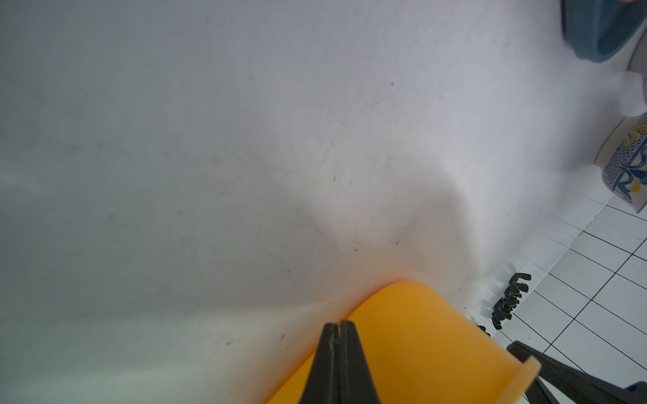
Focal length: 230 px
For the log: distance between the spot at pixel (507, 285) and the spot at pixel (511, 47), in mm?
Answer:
430 millimeters
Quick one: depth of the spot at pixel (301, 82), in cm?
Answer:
5.5 centimeters
